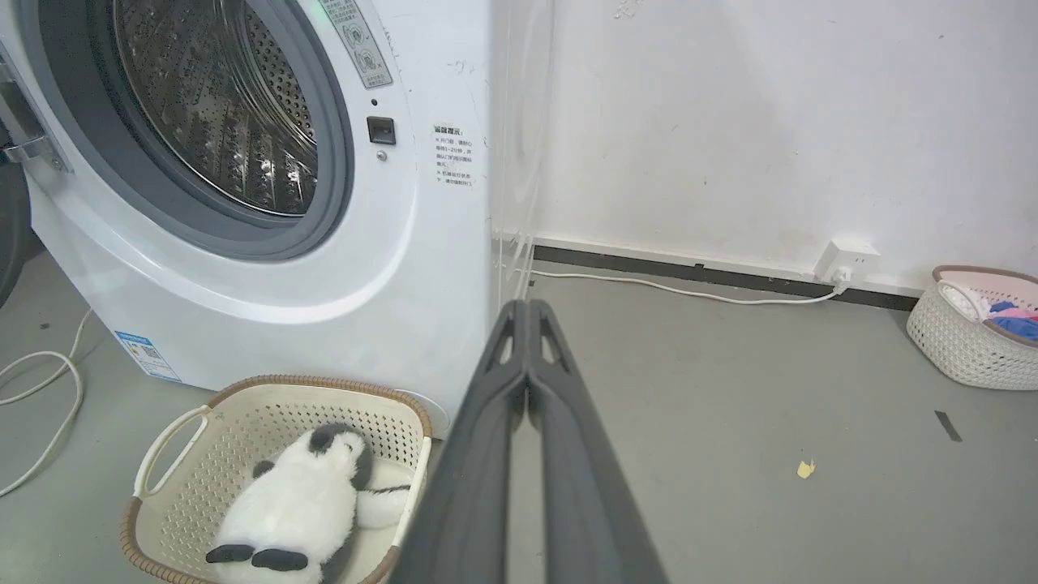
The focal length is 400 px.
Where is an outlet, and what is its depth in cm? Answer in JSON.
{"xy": [848, 254], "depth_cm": 81.9}
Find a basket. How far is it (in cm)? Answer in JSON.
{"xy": [272, 406], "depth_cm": 54.0}
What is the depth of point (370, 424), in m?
0.548
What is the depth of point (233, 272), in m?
0.476
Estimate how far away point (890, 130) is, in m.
0.699
